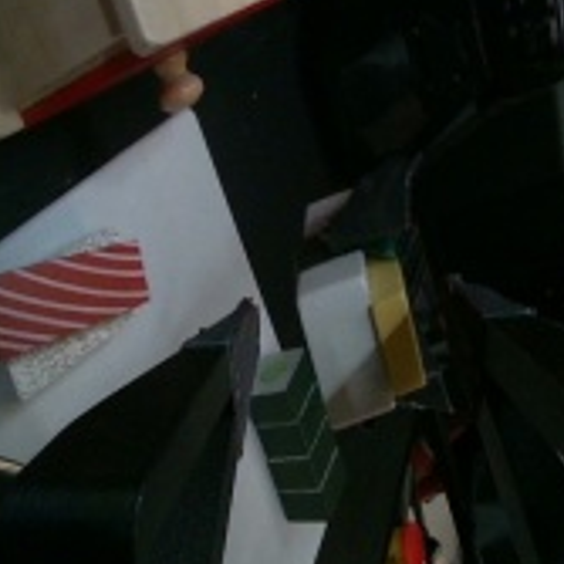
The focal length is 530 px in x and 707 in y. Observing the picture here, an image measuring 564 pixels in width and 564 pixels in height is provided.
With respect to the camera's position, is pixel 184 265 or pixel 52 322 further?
pixel 184 265

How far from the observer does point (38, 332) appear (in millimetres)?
223

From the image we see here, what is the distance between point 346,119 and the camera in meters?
0.498

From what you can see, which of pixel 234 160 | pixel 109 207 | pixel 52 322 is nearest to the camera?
pixel 52 322

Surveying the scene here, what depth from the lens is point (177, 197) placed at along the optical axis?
13.13 inches

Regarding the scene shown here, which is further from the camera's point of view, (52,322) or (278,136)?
(278,136)

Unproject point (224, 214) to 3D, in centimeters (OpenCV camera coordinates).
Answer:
(-3.9, -3.5, 36.9)

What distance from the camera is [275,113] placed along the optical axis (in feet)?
1.427

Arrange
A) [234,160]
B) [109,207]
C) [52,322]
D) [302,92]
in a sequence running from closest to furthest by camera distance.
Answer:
[52,322]
[109,207]
[234,160]
[302,92]

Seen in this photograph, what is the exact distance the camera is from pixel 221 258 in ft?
1.182

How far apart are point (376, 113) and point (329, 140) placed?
1.94 inches

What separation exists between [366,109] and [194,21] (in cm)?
30.8

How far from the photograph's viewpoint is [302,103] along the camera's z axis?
1.548 ft

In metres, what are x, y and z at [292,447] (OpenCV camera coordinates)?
(0.008, 0.082, 0.361)

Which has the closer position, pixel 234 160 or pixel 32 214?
pixel 32 214

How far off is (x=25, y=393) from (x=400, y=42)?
0.377 metres

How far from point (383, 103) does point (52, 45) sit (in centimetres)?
33.2

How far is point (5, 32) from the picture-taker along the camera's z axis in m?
0.224

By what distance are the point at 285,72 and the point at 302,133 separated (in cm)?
4.2

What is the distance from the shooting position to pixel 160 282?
12.43 inches

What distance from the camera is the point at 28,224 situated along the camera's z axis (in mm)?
256

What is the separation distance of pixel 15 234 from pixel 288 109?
0.842 ft

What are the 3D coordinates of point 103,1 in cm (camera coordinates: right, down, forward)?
(-6.5, -7.7, 19.6)
